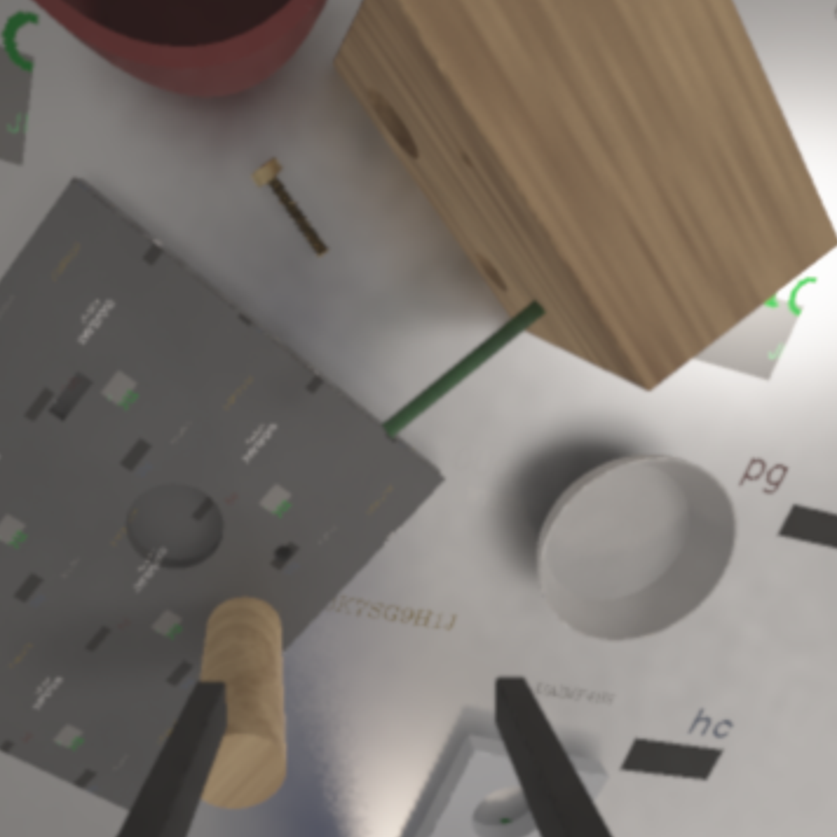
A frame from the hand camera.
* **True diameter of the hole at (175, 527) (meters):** 0.033 m
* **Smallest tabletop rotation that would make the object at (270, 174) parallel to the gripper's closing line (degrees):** 55°
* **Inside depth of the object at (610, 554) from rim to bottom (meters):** 0.016 m
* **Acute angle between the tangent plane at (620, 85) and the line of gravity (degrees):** 90°
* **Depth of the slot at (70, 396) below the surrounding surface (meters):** 0.004 m
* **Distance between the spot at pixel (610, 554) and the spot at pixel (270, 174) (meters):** 0.188 m
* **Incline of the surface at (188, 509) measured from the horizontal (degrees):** 0°
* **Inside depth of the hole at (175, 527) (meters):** 0.006 m
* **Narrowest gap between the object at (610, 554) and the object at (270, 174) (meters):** 0.118 m
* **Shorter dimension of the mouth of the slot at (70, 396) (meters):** 0.006 m
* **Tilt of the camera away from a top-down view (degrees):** 22°
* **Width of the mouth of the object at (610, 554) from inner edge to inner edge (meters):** 0.075 m
